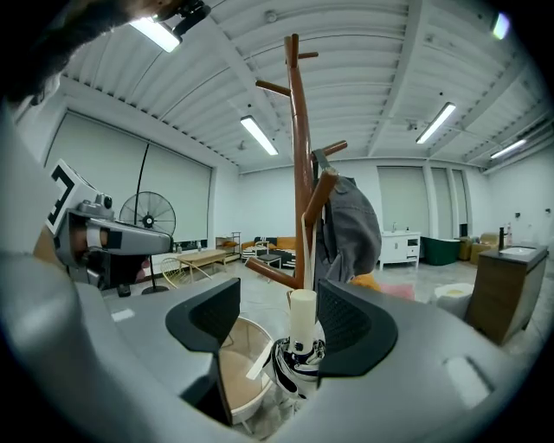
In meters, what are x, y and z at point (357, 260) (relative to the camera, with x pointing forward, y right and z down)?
(0.166, 0.115, 0.064)

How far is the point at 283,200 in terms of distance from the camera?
3.505m

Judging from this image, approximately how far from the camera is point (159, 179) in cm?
196.0

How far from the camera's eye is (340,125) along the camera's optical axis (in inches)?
80.60

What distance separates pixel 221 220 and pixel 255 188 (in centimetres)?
136.5

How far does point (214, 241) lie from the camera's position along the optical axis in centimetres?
305.7

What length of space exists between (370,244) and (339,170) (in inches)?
137.03

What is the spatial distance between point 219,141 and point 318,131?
2158mm

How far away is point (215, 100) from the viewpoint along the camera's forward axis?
4.877 ft

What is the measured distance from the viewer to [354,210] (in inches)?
6.30

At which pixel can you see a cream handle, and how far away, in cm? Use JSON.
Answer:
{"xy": [302, 319], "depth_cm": 13.6}

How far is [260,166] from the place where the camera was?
370.5cm

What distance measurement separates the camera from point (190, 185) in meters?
2.652

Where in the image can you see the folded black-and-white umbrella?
[297, 370]

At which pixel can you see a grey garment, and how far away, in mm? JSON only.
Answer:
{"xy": [349, 228], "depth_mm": 157}

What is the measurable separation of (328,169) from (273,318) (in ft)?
5.151

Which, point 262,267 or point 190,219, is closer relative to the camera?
point 262,267

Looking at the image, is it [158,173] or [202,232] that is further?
[202,232]

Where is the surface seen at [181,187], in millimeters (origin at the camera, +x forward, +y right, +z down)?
(2426, -2090, -624)

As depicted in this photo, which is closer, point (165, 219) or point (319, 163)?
point (319, 163)
